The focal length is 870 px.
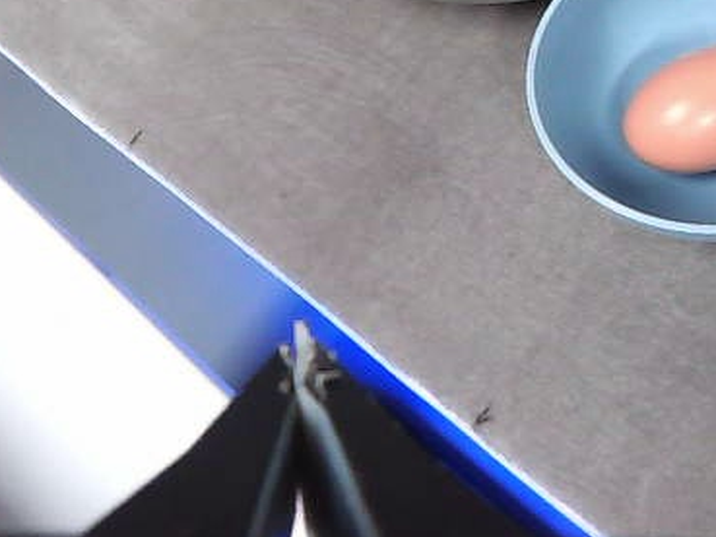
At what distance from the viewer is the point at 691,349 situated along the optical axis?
0.330 metres

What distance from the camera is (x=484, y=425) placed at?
34.4 centimetres

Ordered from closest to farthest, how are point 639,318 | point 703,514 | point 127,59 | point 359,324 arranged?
point 703,514, point 639,318, point 359,324, point 127,59

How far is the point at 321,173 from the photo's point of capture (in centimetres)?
39.5

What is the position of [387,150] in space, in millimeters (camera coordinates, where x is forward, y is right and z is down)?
(389, 13, -53)

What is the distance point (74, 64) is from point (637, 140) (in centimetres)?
29.3

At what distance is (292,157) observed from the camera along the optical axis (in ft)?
1.320

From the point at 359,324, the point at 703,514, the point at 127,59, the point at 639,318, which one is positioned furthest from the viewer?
the point at 127,59

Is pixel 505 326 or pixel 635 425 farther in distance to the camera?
pixel 505 326

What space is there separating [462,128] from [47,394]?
22.8cm

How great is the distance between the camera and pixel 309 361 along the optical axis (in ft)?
0.406

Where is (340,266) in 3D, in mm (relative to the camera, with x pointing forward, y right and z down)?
(380, -8, -1)

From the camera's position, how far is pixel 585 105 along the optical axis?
34.3 centimetres

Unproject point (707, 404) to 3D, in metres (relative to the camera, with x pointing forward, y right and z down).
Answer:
(0.324, 0.123, 0.047)

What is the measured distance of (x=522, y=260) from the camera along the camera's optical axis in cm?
35.7

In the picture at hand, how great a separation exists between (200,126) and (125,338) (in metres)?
0.108

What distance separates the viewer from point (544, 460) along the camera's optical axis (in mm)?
334

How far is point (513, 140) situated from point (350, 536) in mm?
300

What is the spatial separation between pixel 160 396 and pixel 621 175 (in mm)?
217

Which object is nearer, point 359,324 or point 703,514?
point 703,514

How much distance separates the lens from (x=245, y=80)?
0.422 meters

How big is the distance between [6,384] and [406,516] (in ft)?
1.227

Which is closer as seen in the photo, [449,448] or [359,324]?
[449,448]
